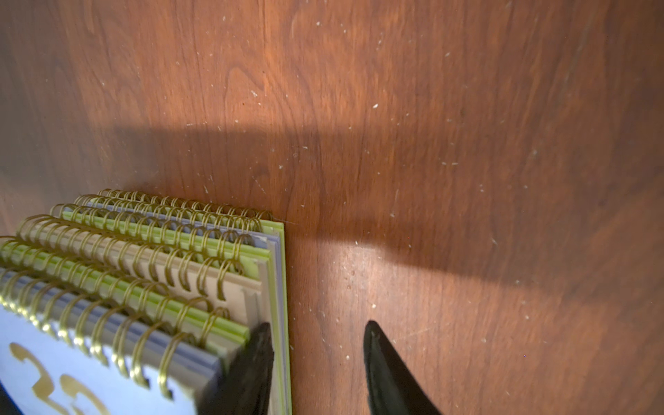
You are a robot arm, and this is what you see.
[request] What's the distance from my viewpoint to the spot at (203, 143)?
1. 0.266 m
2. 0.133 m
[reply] 2.
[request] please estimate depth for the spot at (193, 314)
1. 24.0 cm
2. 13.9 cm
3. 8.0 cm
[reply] 3.
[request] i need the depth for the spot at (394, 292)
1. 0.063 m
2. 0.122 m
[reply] 2.
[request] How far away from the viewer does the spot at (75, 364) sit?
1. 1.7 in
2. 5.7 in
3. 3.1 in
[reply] 3.
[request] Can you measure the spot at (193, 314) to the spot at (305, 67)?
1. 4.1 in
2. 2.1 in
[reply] 1.
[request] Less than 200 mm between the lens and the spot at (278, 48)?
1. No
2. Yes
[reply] 2.
